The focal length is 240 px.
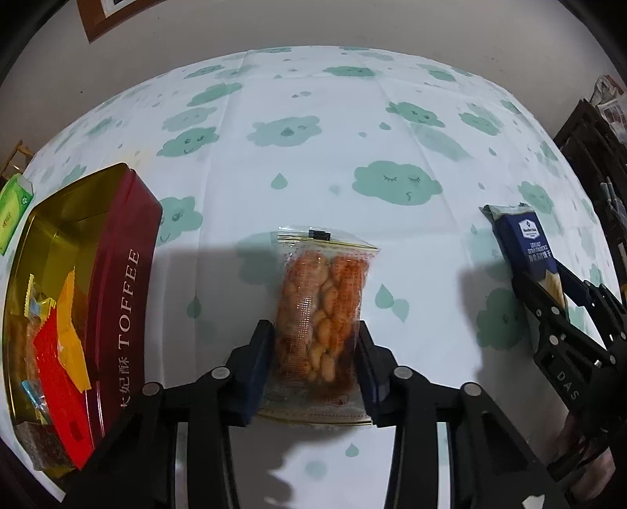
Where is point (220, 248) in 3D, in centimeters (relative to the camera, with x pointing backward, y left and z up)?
(-14.4, 5.8, 1.1)

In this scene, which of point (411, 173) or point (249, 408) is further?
point (411, 173)

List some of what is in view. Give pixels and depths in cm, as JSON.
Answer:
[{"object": "red toffee tin", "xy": [129, 297], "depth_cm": 11.2}, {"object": "cloud-print tablecloth", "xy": [313, 129], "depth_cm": 18.7}]

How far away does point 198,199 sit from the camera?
0.159 meters

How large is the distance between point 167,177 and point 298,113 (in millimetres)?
134

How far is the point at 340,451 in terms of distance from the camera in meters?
0.101

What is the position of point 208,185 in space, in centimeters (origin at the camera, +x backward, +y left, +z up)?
(-16.3, 7.8, 6.1)

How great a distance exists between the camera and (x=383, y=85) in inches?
9.02

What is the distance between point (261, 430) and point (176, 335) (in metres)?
0.074

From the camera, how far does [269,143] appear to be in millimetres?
179

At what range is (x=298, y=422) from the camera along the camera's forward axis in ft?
0.343

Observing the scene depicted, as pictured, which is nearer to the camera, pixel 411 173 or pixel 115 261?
pixel 115 261

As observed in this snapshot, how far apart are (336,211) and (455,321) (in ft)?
0.342

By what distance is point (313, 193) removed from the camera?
16.0cm

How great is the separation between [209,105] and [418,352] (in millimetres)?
304

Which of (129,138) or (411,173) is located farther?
(129,138)

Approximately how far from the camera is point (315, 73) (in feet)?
0.779

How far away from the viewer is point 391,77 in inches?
9.52
